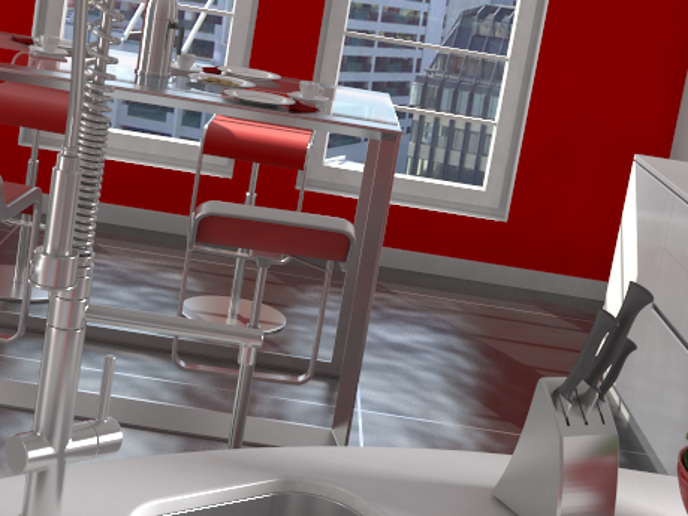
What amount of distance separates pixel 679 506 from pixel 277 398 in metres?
2.68

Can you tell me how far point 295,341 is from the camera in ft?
16.3

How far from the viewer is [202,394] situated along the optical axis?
14.2 feet

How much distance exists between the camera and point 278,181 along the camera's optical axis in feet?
20.2

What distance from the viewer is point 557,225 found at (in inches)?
245

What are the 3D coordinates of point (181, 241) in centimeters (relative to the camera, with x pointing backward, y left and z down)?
(-609, 74, -8)

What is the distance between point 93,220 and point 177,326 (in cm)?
14

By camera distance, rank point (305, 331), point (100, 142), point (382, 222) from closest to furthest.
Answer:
1. point (100, 142)
2. point (382, 222)
3. point (305, 331)

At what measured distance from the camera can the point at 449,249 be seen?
6.25 m

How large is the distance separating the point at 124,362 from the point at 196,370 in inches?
33.9

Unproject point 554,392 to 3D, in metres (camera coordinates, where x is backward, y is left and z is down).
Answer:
(-1.63, -0.25, 0.16)

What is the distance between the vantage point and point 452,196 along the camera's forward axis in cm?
630

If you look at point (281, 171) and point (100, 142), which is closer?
point (100, 142)

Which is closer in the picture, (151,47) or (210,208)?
(210,208)

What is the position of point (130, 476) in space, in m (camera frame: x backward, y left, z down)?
(-1.61, 0.25, 0.26)

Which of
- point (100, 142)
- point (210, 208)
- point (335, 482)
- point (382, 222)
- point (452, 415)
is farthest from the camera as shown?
point (452, 415)

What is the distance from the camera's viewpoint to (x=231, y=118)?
5.08 metres

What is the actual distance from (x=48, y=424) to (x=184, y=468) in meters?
0.30

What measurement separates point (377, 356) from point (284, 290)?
762 mm

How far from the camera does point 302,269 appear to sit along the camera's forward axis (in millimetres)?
5962

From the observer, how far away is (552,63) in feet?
19.8

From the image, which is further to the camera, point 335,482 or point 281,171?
point 281,171

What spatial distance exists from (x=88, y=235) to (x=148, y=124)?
195 inches
